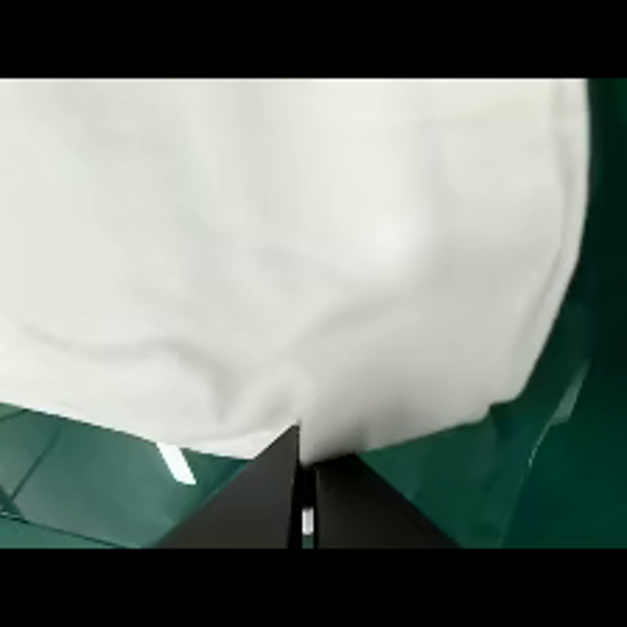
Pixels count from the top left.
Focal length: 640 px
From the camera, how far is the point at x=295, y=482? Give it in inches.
About 5.2 in from the camera.
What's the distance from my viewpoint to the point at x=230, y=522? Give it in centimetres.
That's 11.1 cm.
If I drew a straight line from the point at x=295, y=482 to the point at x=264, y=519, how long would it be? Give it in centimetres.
approx 2.0 cm
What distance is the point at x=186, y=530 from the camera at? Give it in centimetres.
The camera is 10.9 cm from the point at x=186, y=530.
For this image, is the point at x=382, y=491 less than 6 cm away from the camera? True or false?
False.
